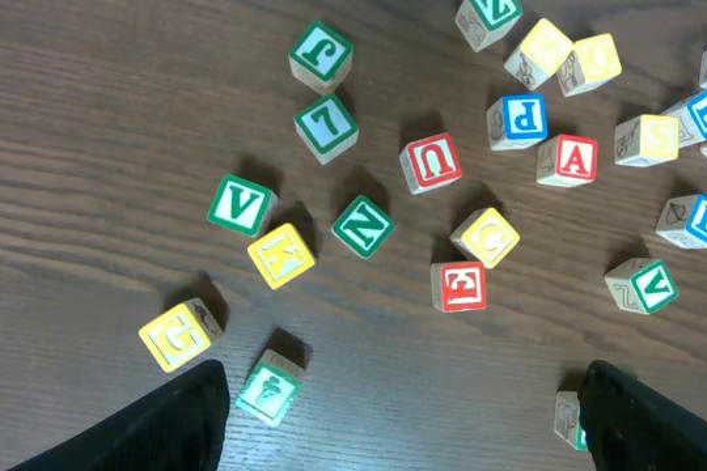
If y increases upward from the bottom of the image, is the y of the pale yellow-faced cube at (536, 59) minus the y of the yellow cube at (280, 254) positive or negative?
positive
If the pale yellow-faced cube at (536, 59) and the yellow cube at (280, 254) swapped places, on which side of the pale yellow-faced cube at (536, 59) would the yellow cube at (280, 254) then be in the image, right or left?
right
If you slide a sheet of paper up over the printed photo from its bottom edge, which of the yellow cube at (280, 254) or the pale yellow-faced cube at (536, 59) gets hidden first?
the yellow cube
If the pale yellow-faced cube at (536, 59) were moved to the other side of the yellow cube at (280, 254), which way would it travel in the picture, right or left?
left
